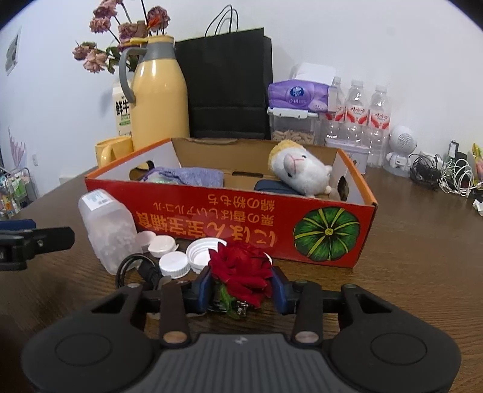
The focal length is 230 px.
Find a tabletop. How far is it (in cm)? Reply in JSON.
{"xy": [407, 272], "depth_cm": 18.8}
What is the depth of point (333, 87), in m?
0.42
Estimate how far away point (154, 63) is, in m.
0.36
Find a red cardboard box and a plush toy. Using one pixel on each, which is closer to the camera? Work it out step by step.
Red cardboard box: pixel (329, 231), depth ≈ 18.4 cm
Plush toy: pixel (302, 172), depth ≈ 24.4 cm
Comparison: 18.4 < 24.4
Answer: red cardboard box
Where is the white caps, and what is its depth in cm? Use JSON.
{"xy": [187, 257], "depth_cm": 19.7}
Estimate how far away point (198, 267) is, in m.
0.19
